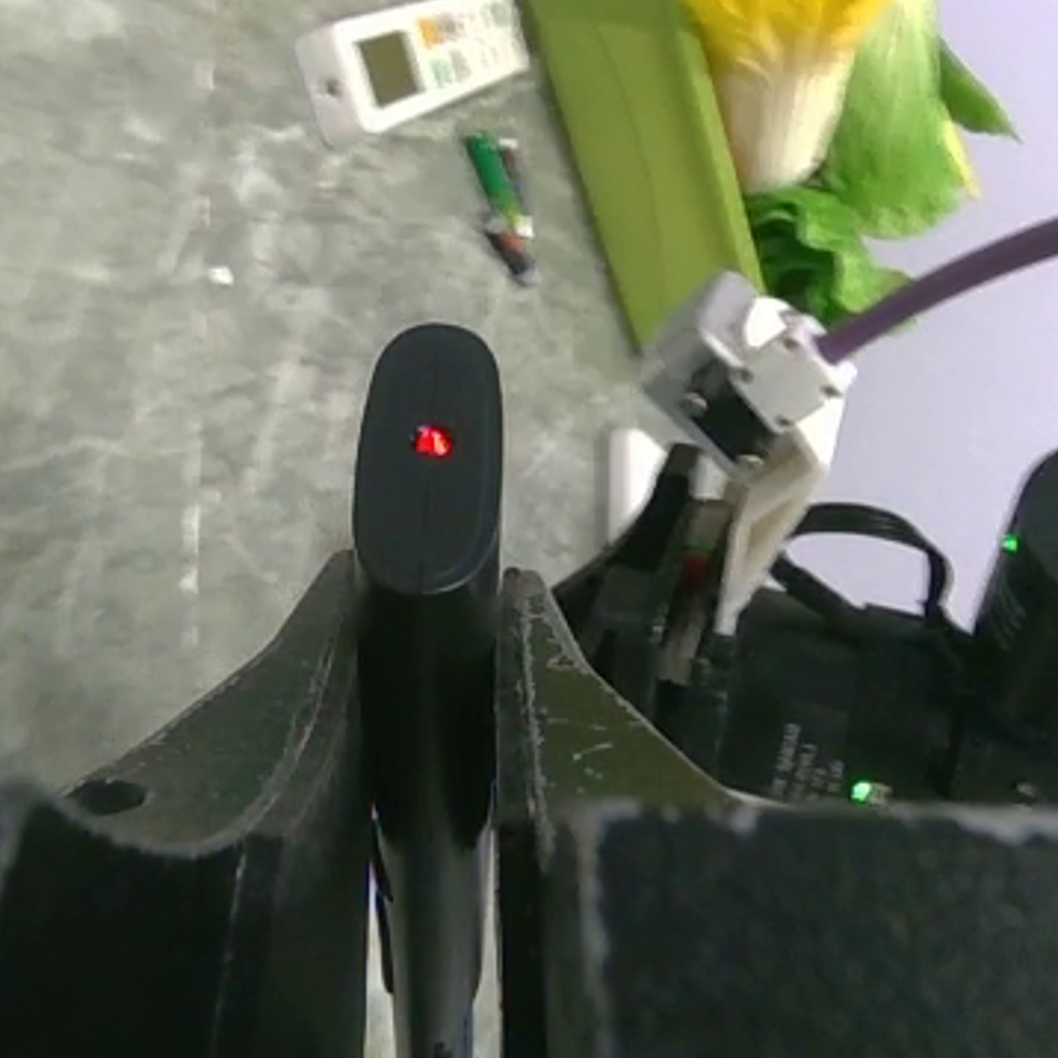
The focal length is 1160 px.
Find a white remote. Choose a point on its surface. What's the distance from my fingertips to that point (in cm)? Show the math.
Where the fingertips would meet: at (449, 585), depth ≈ 14.9 cm
White remote: at (376, 69), depth ≈ 36.9 cm
Ahead = object depth − fingertip depth = 36.9 − 14.9 = 22.0 cm
Right of the fingertips ≈ -3.2 cm
Down from the fingertips ≈ -13.9 cm
Straight-line distance = √(ahead² + right² + down²) = √(22.0² + (-3.2)² + (-13.9)²) = 26.2 cm
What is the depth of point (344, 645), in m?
0.11
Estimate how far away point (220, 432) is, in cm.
30.9
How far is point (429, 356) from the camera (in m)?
0.12
